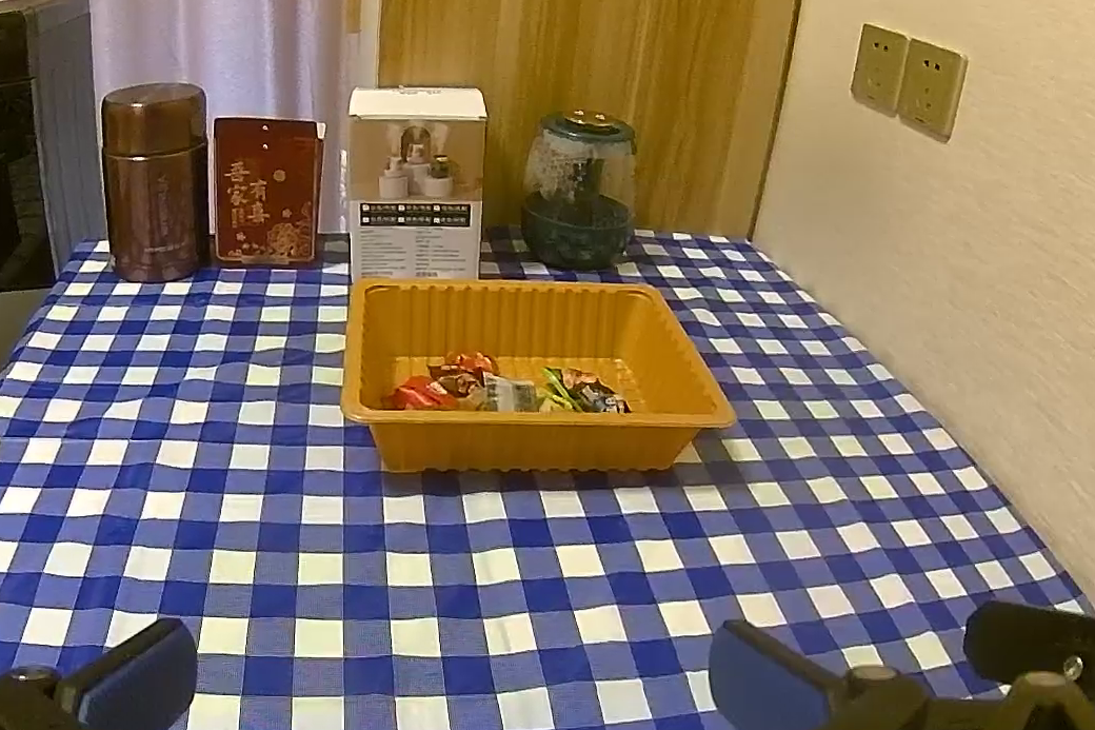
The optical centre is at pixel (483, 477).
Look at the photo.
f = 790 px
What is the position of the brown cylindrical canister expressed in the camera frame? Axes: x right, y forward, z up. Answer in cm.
(-29.8, 70.3, 31.1)
